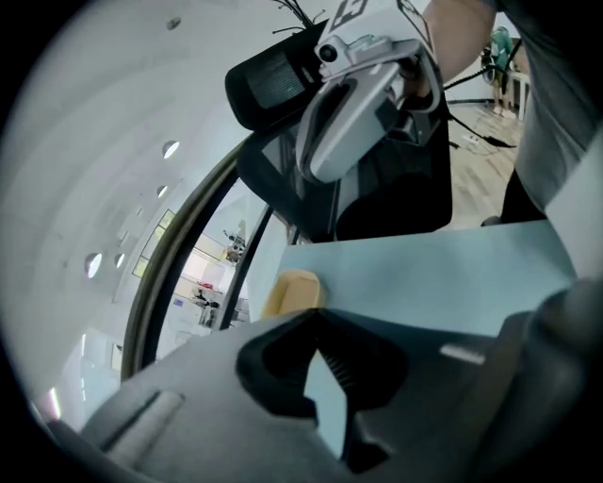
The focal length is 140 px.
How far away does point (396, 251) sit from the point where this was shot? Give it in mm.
254

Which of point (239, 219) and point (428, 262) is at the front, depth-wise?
point (428, 262)

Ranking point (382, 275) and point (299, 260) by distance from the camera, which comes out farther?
point (299, 260)

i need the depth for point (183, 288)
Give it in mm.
4711

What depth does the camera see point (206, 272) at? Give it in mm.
5176

